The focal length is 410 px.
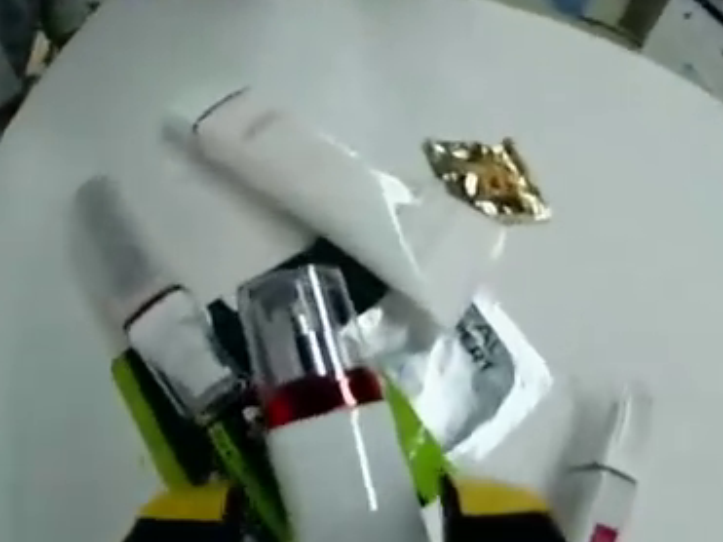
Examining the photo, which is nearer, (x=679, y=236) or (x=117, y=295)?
(x=117, y=295)

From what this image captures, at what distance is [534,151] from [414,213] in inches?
5.45

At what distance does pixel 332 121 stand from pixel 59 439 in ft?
0.722

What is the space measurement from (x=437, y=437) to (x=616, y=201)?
0.693 feet

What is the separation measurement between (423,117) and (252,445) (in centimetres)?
21.3

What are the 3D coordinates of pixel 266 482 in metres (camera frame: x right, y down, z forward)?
(-0.034, 0.076, 0.131)

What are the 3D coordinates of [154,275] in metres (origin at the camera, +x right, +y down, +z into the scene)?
(-0.075, 0.001, 0.135)

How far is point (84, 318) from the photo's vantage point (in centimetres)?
15.1

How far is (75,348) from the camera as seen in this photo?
0.473 feet

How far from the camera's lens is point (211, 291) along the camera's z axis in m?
0.168

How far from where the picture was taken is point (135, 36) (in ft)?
0.894

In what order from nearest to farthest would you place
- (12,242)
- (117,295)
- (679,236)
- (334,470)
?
(334,470), (117,295), (12,242), (679,236)

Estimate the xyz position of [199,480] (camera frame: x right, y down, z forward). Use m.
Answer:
(-0.060, 0.077, 0.128)

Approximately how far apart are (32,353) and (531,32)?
0.515 m

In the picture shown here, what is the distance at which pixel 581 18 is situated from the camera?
2.435 meters

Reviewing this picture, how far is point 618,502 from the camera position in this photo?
4.62 inches

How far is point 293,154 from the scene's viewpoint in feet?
0.581

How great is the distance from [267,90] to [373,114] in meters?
0.070

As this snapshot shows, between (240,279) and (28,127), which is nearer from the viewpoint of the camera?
(240,279)

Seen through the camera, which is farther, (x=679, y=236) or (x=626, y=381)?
(x=679, y=236)

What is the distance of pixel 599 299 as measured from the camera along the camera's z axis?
7.84 inches

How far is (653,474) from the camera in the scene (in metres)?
0.152

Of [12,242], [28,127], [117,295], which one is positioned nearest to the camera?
[117,295]
